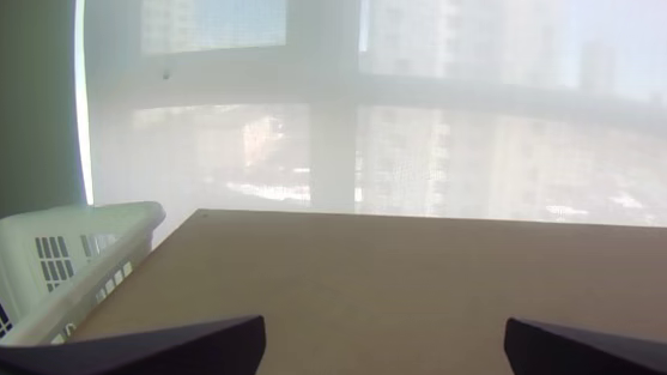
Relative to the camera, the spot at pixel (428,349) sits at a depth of 27.7 centimeters.
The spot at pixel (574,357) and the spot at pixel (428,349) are 22.7 centimeters apart.
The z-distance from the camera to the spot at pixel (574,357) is 6.7 centimeters.
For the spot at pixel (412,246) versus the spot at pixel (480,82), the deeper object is the spot at pixel (480,82).
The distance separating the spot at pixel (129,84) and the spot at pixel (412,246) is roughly 66.1 centimeters.
